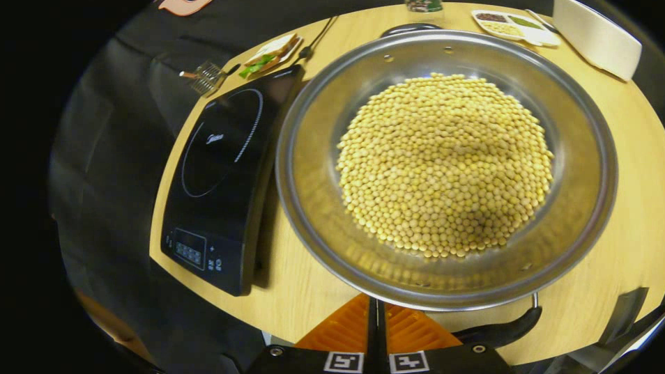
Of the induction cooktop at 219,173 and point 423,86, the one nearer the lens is point 423,86.
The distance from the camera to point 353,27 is 360 mm.
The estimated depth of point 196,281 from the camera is 285 mm.
